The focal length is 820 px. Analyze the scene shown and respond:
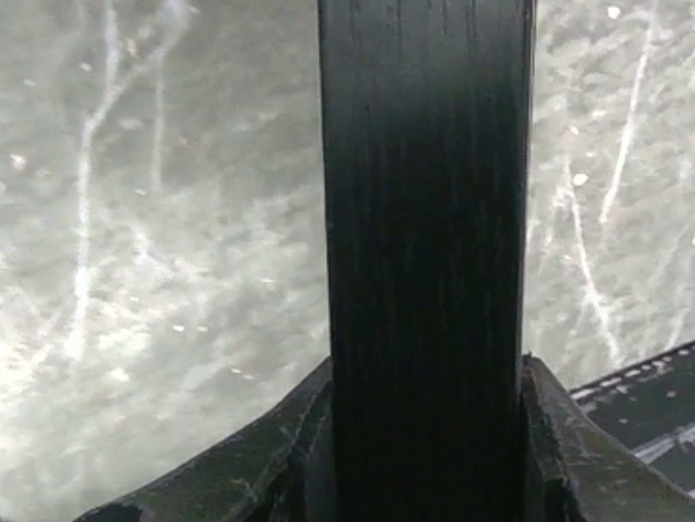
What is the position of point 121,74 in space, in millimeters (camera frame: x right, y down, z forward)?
(-95, -80, 372)

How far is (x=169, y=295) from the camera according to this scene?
40.4 cm

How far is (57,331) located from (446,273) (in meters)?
0.320

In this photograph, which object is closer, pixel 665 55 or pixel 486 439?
pixel 486 439

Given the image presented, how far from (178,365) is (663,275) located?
0.300m

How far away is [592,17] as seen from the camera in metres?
0.437

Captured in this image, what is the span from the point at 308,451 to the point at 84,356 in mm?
320

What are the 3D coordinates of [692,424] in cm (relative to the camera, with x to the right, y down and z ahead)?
(24.3, 11.5, 54.3)

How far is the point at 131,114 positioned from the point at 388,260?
0.294m

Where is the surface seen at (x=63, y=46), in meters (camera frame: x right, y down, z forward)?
(-0.116, -0.089, 0.361)

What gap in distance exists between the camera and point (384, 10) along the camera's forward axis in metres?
0.101

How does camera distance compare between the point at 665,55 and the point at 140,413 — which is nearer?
the point at 140,413

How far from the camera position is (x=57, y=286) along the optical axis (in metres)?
0.387

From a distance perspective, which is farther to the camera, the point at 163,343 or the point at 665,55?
the point at 665,55

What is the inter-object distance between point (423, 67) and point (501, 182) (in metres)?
0.017

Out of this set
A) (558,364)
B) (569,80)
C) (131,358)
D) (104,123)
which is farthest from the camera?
(558,364)

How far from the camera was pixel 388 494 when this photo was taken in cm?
11.5

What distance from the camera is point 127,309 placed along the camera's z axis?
1.312 ft

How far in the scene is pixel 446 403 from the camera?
11.1 centimetres

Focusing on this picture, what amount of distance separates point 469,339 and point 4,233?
1.022 ft

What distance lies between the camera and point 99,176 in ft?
1.247

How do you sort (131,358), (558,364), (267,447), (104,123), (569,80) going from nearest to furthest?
1. (267,447)
2. (104,123)
3. (131,358)
4. (569,80)
5. (558,364)

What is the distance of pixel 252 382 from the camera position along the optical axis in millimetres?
430
